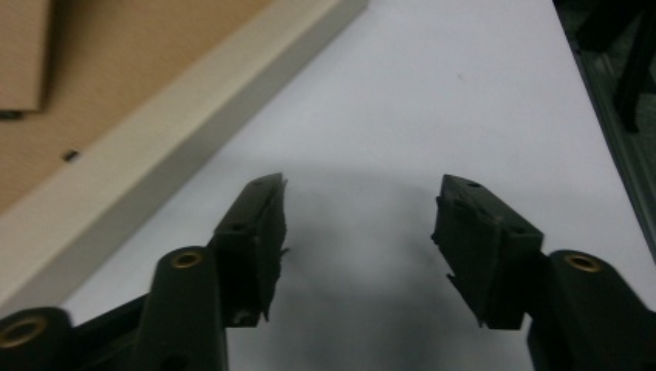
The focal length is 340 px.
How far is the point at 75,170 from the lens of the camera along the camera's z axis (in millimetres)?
124

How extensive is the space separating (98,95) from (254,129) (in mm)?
69

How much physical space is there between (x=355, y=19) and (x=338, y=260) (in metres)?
0.127

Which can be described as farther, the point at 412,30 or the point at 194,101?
the point at 412,30

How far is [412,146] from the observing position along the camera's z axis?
13.7 cm

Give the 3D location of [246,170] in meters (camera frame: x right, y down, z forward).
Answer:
(-0.031, -0.005, 0.128)

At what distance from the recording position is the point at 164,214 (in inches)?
4.65

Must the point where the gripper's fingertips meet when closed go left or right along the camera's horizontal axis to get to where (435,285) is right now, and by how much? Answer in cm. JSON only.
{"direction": "right", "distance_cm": 2.7}

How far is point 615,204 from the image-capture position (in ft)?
0.417

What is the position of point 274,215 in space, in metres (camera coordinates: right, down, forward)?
(-0.013, 0.008, 0.086)

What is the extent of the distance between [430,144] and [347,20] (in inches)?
3.11

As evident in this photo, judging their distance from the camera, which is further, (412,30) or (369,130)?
(412,30)

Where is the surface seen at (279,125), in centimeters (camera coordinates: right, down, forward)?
(-2.0, -2.4, 13.9)

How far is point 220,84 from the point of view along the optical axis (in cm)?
14.4

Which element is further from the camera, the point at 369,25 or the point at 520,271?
the point at 369,25

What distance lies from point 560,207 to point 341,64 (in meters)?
0.109

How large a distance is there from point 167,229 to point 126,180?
2.7cm

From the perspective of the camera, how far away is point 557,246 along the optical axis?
11.8 centimetres

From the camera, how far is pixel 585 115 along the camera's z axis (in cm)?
14.9

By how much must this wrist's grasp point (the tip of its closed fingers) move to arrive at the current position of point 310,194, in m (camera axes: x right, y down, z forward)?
(-0.015, -0.003, 0.012)

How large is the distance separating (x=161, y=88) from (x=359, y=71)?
88 mm

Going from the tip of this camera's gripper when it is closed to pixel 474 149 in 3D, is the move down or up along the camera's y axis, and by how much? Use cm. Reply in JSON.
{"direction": "up", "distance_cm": 2.1}

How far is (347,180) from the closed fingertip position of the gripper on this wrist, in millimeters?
17

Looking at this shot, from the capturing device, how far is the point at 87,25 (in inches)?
6.31

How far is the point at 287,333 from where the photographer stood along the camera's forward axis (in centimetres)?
10.1

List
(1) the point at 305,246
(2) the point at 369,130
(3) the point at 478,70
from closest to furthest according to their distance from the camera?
1. (1) the point at 305,246
2. (2) the point at 369,130
3. (3) the point at 478,70

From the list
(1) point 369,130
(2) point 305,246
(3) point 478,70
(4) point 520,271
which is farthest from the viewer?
(3) point 478,70
